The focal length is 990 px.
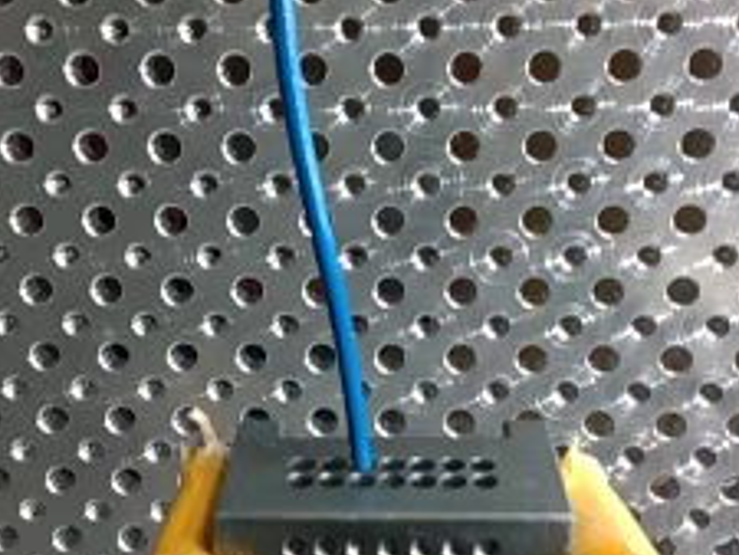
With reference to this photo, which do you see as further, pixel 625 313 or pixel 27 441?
pixel 27 441

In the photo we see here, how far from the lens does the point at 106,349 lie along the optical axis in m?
0.29

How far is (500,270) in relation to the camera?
0.896 feet

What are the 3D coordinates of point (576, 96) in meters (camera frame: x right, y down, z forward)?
(0.054, -0.047, 0.263)

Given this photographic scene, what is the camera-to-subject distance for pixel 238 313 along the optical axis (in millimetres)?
281

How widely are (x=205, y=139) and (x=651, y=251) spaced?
0.12 metres

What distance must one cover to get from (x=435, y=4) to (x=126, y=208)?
99 millimetres

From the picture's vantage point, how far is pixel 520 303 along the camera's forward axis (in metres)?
0.28

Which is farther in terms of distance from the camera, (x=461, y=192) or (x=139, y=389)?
(x=139, y=389)

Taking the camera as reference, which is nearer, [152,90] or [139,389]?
[152,90]

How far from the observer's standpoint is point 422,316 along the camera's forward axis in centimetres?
27.9

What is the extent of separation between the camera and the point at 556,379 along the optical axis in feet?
0.92

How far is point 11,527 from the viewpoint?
0.30 metres

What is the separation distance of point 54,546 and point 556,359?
16.5 centimetres

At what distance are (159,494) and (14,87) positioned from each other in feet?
0.41

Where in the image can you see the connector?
(395, 497)

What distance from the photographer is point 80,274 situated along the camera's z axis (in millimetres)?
280

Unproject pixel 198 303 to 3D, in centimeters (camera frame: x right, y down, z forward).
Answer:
(-4.8, 0.7, 28.0)
